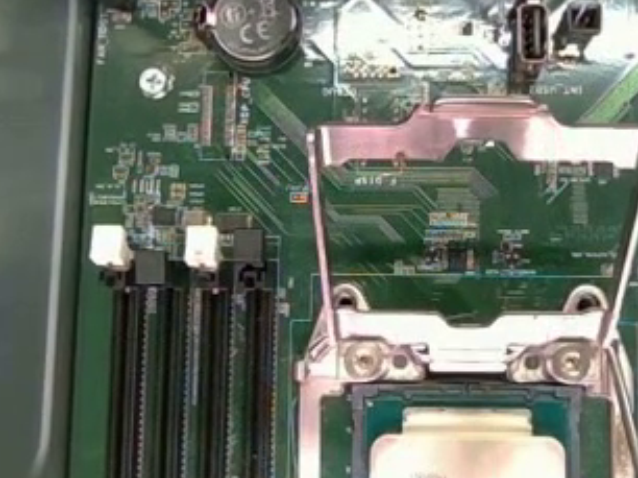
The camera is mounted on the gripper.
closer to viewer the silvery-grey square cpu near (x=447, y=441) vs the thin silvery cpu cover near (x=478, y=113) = The thin silvery cpu cover.
